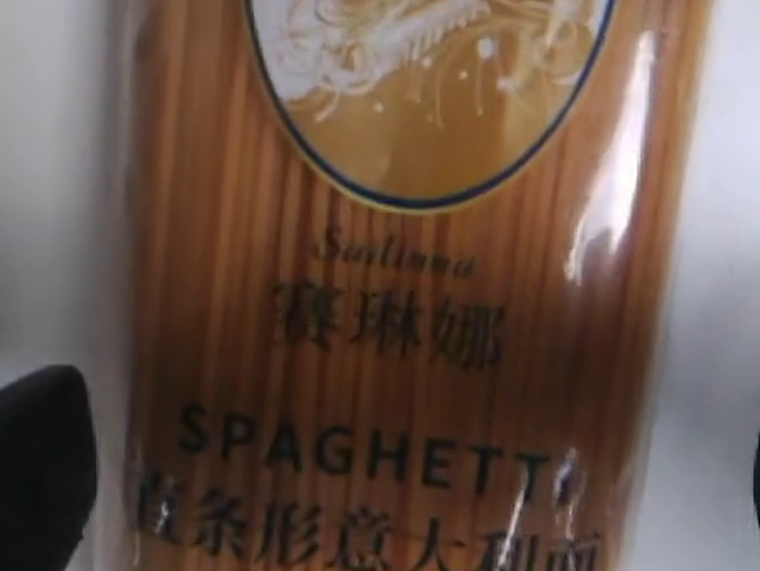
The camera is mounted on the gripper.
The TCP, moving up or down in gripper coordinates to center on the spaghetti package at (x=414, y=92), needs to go 5 centimetres up.
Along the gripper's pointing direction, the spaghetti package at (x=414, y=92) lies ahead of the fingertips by 2 centimetres.
